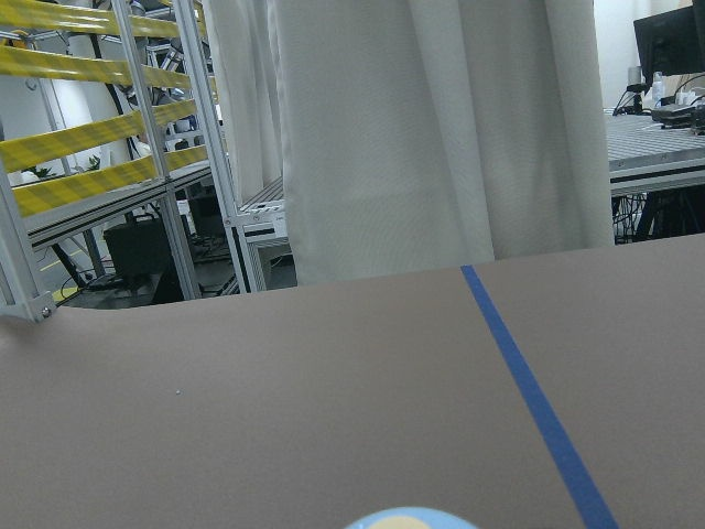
**Question:** What's the camera depth reading for pixel 430,185?
a) 30.5 centimeters
b) 177.6 centimeters
c) 98.7 centimeters
d) 54.8 centimeters
**Answer:** c

**Question:** What's the z-distance of pixel 501,455 from the camera?
a) 94.0 centimeters
b) 21.6 centimeters
c) 45.1 centimeters
d) 196.1 centimeters
**Answer:** b

**Question:** Report the depth value at pixel 573,363.
a) 58.4 centimeters
b) 12.9 centimeters
c) 27.4 centimeters
**Answer:** c

**Question:** distance from camera to pixel 365,60?
a) 154.6 centimeters
b) 58.1 centimeters
c) 94.8 centimeters
**Answer:** c

**Question:** checking depth order, pixel 300,347 or pixel 657,387 nearer the camera?
a) pixel 657,387
b) pixel 300,347
**Answer:** a

**Question:** How far apart are pixel 430,185 and pixel 300,347 in real space, point to point?
a) 104.5 centimeters
b) 46.5 centimeters
c) 69.7 centimeters
d) 156.7 centimeters
**Answer:** c

**Question:** What's the depth to pixel 159,390?
a) 32.4 centimeters
b) 68.0 centimeters
**Answer:** a

**Question:** I want to know how far pixel 501,455 is from pixel 365,60.
a) 86.7 centimeters
b) 138.7 centimeters
c) 54.2 centimeters
**Answer:** a

